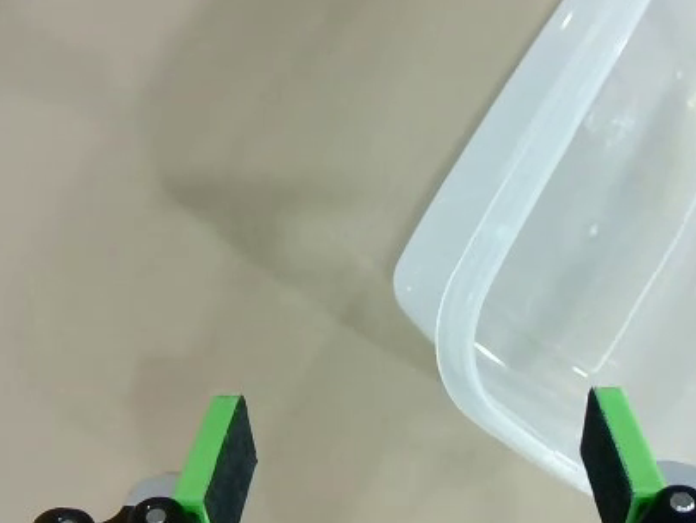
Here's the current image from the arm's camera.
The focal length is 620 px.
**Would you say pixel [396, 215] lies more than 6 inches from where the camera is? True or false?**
true

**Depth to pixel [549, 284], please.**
The distance from the camera to pixel [549, 284] is 12.1 inches.

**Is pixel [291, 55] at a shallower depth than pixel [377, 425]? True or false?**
true

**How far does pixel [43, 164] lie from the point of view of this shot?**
The camera sees pixel [43, 164] at a depth of 9.0 inches.

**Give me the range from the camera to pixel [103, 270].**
Pixel [103, 270] sits 9.6 inches from the camera.

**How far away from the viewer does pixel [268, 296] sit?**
Pixel [268, 296] sits 10.5 inches from the camera.

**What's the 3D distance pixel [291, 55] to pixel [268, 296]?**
Between pixel [291, 55] and pixel [268, 296], the distance is 4.0 inches.

